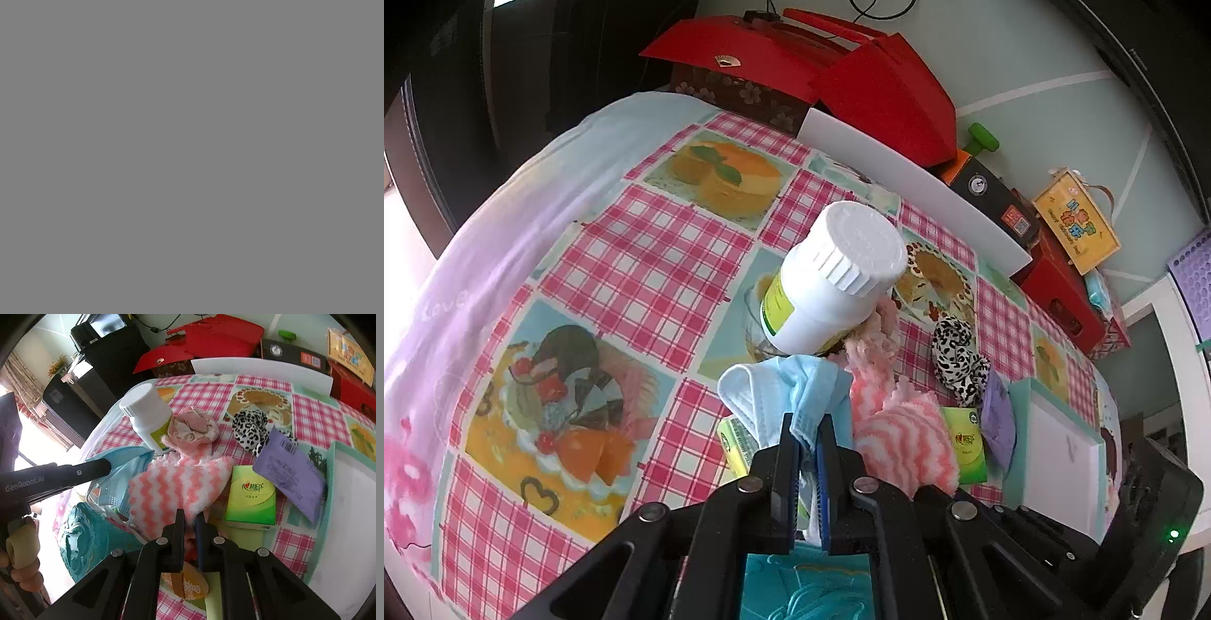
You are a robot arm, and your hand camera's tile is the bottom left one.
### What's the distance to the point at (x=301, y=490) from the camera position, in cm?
10.2

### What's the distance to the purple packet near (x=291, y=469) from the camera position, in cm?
10.8

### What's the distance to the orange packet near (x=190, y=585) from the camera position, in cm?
10.0

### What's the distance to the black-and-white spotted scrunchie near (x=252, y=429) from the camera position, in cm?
14.0

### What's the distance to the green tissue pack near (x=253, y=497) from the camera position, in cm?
11.8

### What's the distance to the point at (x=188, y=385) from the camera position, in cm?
28.8

